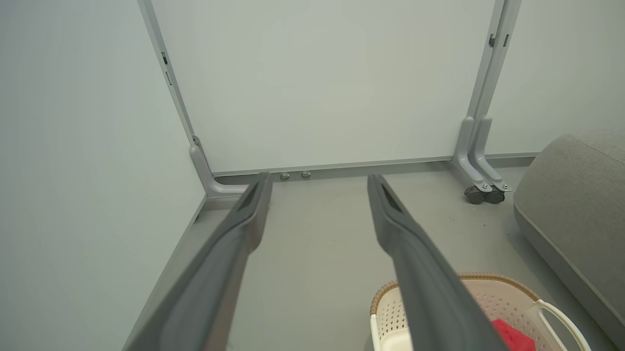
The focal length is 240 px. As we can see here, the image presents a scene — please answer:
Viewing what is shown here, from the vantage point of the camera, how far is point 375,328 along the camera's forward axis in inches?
13.69

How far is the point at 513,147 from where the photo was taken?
2.916ft

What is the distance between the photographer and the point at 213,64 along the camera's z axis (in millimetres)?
694

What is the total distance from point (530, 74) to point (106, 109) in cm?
115.3

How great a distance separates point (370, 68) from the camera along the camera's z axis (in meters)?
0.726

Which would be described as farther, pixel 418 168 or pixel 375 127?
pixel 418 168

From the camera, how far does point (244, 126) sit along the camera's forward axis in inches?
31.62

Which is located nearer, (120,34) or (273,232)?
(120,34)

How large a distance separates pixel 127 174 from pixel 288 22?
0.546 metres

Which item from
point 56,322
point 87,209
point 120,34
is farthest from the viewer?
point 120,34

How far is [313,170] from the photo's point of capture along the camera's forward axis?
1.004 metres

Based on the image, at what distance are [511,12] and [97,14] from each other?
3.307ft

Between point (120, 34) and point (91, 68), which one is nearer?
point (91, 68)

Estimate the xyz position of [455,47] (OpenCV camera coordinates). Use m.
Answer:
(0.434, -0.365, 0.704)

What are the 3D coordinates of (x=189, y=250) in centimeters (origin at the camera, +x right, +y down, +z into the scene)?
(-36.7, 24.8, 70.2)

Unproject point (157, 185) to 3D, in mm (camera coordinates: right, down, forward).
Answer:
(-363, 41, 549)

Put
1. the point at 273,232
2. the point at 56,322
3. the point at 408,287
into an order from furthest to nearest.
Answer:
1. the point at 273,232
2. the point at 56,322
3. the point at 408,287

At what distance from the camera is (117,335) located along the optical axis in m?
0.402

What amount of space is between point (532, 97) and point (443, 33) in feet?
1.374

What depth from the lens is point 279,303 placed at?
0.562 metres

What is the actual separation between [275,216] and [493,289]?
59.9 cm

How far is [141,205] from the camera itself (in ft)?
1.616

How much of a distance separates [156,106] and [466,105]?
934mm
